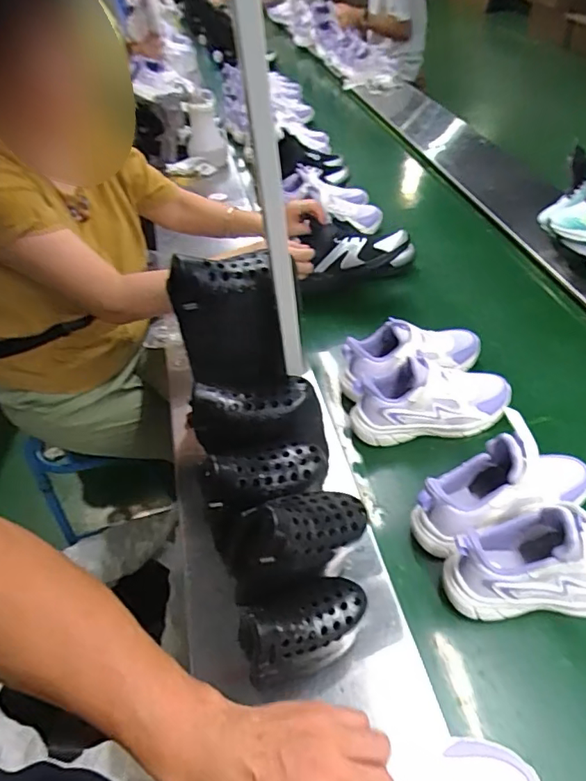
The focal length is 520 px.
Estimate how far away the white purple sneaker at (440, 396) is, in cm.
78.5
